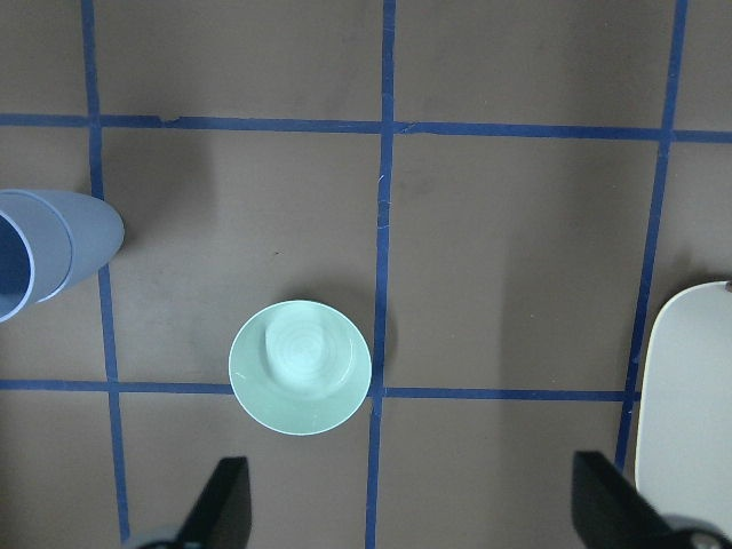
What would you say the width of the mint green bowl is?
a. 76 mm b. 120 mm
b.
